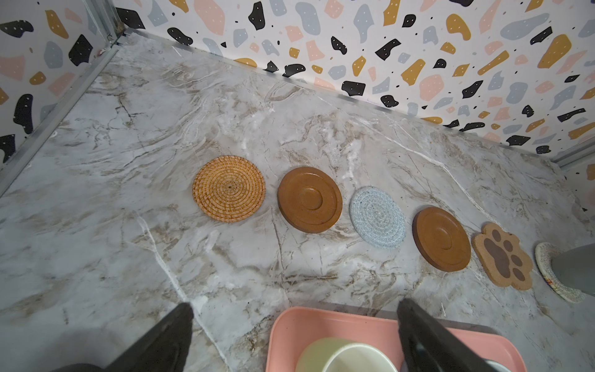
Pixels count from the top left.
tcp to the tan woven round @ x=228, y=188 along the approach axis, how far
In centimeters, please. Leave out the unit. 23
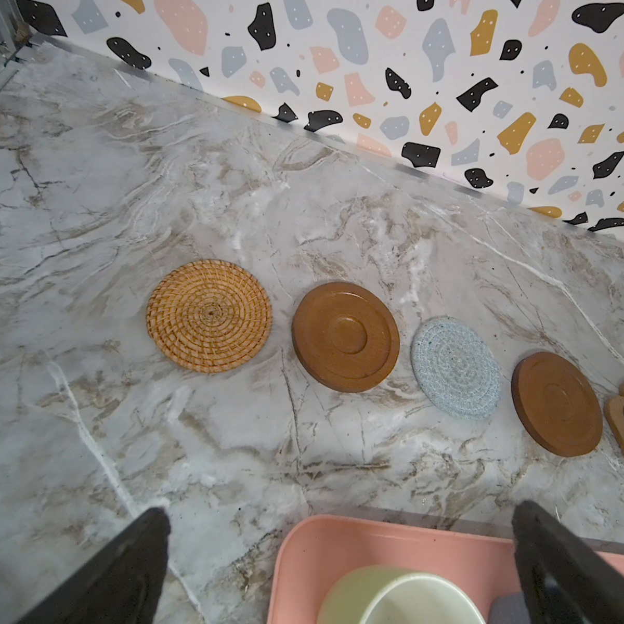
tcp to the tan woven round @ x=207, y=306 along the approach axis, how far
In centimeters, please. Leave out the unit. 24
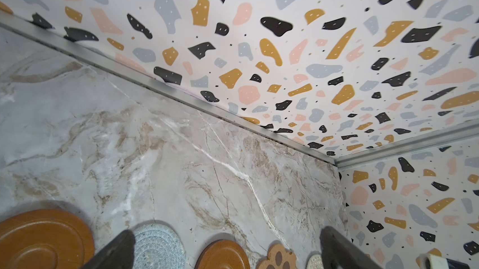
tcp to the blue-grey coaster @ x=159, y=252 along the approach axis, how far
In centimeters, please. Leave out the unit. 11
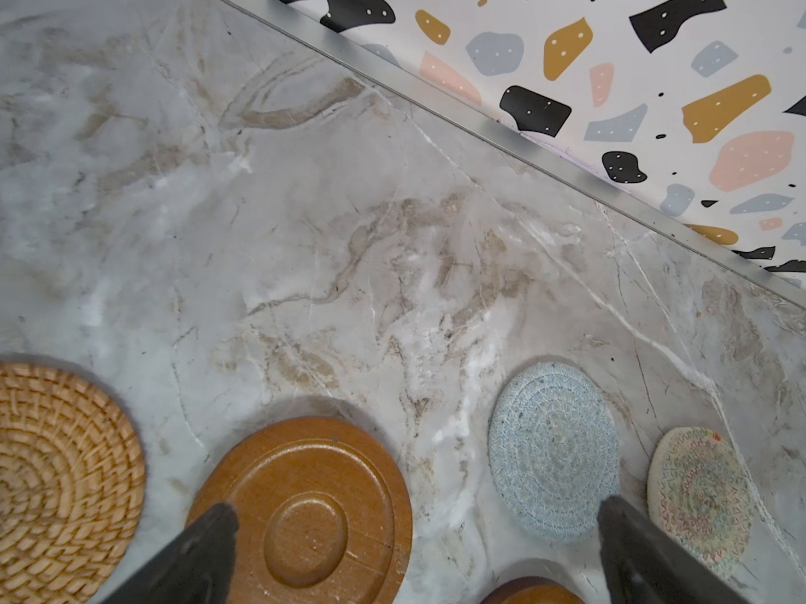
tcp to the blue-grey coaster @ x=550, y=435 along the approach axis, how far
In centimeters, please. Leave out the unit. 12
